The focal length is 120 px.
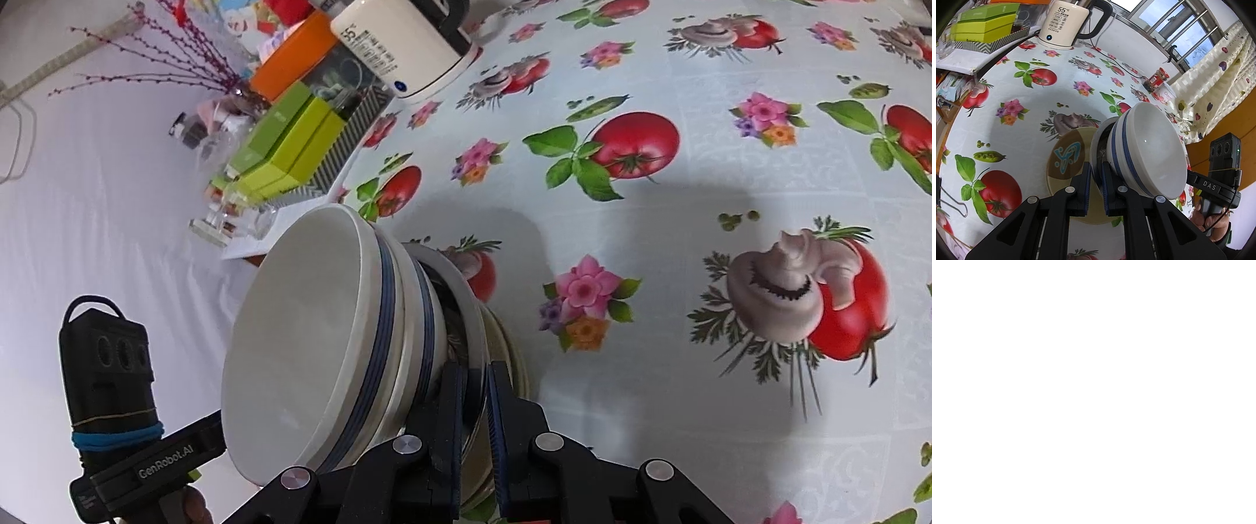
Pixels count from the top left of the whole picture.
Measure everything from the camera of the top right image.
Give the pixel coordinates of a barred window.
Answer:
(1186, 30)

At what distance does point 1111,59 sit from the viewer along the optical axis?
0.52 m

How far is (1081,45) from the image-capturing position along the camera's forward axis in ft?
1.50

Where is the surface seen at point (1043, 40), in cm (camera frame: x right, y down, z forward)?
(-17.8, -32.1, 30.0)

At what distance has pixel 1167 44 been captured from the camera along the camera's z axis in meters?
0.49

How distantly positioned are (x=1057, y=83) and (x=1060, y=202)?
258 mm

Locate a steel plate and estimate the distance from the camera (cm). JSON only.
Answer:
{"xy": [1095, 146], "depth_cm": 12.9}

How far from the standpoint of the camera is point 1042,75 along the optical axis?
248 mm

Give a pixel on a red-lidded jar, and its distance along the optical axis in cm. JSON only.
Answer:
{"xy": [1156, 80], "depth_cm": 49.0}

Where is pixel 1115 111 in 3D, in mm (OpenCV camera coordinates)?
(52, -59, 314)

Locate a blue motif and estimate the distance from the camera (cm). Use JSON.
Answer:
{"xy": [1066, 154], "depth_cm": 16.3}

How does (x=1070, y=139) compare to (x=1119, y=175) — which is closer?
(x=1119, y=175)

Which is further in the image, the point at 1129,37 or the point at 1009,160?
the point at 1129,37

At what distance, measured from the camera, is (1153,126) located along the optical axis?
0.476ft

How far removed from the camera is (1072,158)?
0.17 meters

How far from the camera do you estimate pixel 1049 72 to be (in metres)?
0.26

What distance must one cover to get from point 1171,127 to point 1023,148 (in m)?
0.22

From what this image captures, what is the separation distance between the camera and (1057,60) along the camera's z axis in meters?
0.30

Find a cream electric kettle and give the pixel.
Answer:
[1064,24]

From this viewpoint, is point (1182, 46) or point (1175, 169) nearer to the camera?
point (1175, 169)

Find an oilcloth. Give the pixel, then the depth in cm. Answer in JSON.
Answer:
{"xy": [1032, 112], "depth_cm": 19.6}

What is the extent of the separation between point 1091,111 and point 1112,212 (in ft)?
0.74

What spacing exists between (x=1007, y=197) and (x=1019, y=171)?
0.04 m
